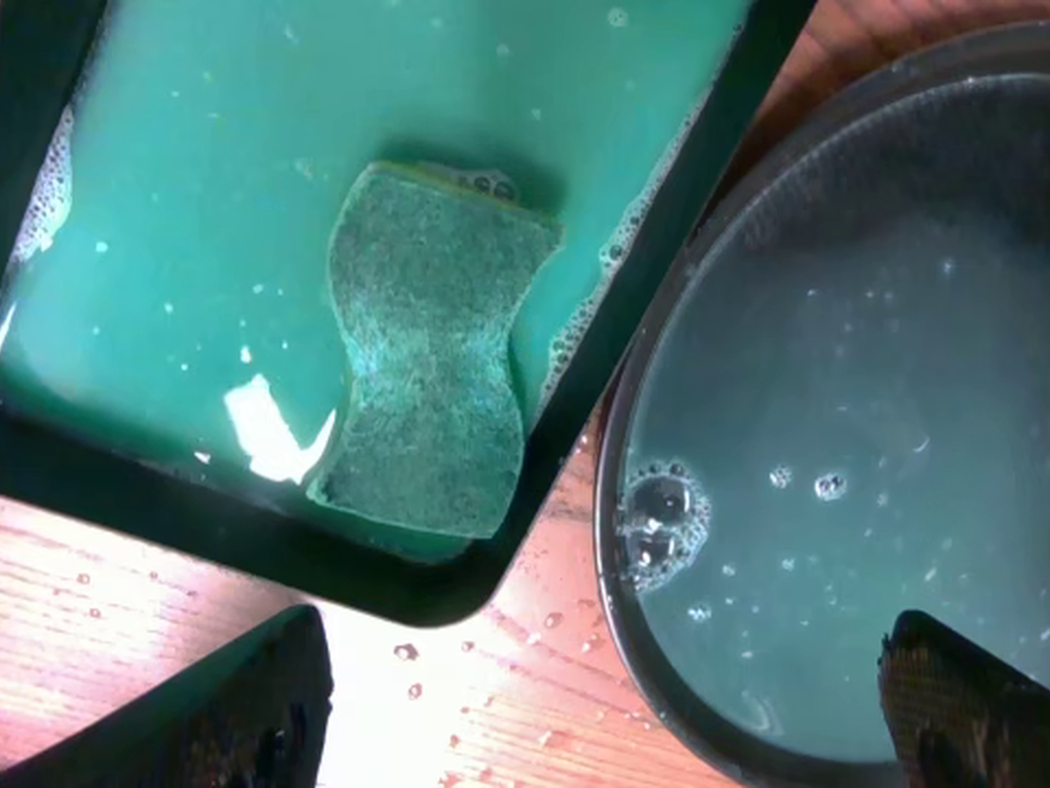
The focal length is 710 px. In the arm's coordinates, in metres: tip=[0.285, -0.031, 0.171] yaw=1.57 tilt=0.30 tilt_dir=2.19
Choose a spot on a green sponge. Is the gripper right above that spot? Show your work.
Green sponge: pixel (423, 351)
Where the gripper would land: (496, 371)
Offset right in the picture ≈ -0.023 m
Offset up in the picture ≈ 0.008 m
Picture right, in the arm's axes = (cos(yaw), sin(yaw)) = (cos(1.57), sin(1.57)) = (0.001, 1.000)
Picture up, in the arm's axes = (-sin(yaw), cos(yaw)) = (-1.000, 0.001)
Move = offset right × picture right + offset up × picture up = -0.023 × (0.001, 1.000) + 0.008 × (-1.000, 0.001) = (-0.008, -0.023) m
New position = tip + move = (0.285, -0.031) + (-0.008, -0.023) = (0.277, -0.054) m
Length of the move = √((-0.008)² + (-0.023)²) = 0.024 m
Lined up (within 0.02 m)? 0.024 ≥ 0.02, so no
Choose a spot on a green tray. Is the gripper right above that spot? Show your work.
Green tray: pixel (187, 500)
Where the gripper would land: (496, 371)
Offset right in the picture ≈ -0.106 m
Offset up in the picture ≈ -0.044 m
Picture right, in the arm's axes = (cos(yaw), sin(yaw)) = (cos(1.57), sin(1.57)) = (0.001, 1.000)
Picture up, in the arm's axes = (-sin(yaw), cos(yaw)) = (-1.000, 0.001)
Move = offset right × picture right + offset up × picture up = -0.106 × (0.001, 1.000) + (-0.044) × (-1.000, 0.001) = (0.044, -0.106) m
New position = tip + move = (0.285, -0.031) + (0.044, -0.106) = (0.329, -0.137) m
Length of the move = √(0.044² + (-0.106)²) = 0.115 m
Lined up (within 0.02 m)? 0.115 ≥ 0.02, so no
